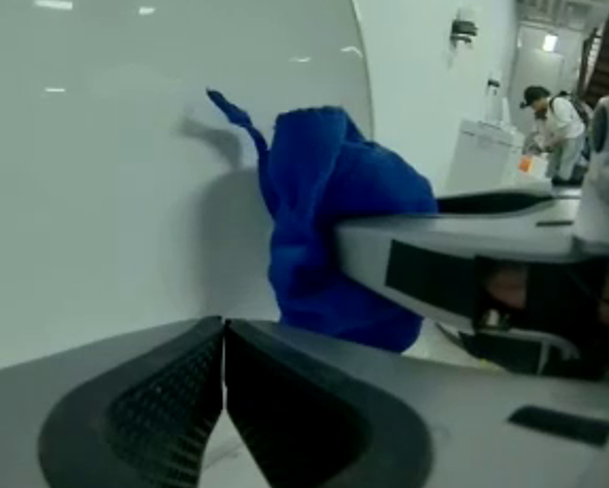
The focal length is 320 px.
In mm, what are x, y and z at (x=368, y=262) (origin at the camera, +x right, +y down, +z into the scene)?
(24, 7, 127)

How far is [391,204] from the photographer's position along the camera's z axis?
0.445ft

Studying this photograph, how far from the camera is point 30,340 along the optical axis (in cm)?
11.3

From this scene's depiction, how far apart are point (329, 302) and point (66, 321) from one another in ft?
0.394

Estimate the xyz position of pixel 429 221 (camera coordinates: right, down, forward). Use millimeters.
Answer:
(44, -7, 116)

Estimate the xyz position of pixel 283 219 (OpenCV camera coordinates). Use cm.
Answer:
(-0.9, -1.1, 14.4)

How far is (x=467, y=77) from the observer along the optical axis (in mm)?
1755

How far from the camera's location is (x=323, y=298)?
149 millimetres

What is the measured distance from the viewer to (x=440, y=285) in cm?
10.3

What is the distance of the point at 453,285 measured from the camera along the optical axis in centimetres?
9.9

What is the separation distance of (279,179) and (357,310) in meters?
0.067

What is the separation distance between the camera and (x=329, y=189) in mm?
139

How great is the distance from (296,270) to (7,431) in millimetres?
120

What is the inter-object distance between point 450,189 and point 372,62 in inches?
17.64

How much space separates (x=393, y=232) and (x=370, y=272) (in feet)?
0.067

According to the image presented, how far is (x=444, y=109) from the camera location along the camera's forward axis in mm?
1527

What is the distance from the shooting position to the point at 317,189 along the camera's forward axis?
13.4 cm
